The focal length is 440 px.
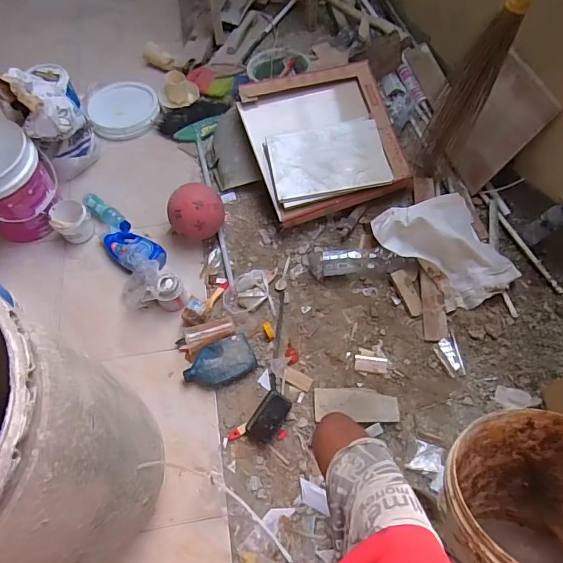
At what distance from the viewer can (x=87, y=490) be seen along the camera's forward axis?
2.250 ft

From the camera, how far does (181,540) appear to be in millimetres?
1103

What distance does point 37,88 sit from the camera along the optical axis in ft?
4.428

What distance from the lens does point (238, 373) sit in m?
1.274

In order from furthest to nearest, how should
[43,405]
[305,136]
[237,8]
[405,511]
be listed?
[237,8] > [305,136] > [43,405] > [405,511]

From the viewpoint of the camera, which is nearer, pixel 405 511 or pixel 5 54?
pixel 405 511

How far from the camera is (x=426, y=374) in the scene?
1.266 metres

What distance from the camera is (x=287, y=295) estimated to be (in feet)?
4.560

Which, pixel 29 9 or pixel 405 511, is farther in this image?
pixel 29 9

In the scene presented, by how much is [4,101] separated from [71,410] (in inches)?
43.97

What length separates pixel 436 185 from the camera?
151.5 centimetres

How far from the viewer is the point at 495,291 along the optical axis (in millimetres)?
1292

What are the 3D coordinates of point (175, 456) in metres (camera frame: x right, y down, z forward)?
(-0.288, 0.478, 1.188)

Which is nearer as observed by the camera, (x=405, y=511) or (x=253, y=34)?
(x=405, y=511)

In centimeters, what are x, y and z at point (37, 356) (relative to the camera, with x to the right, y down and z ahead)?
(-35.2, 10.8, 62.6)

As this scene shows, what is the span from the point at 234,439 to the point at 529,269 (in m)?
1.034

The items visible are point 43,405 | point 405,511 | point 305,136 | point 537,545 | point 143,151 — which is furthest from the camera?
point 143,151

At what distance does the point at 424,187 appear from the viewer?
4.852 ft

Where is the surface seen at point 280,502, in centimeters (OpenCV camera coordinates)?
(-0.4, 59.2, 116.9)

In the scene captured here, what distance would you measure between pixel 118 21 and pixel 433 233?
5.672 feet

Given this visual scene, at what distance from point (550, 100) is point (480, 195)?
1.122ft

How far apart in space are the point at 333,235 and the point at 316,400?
0.549m

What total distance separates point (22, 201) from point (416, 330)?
49.57 inches
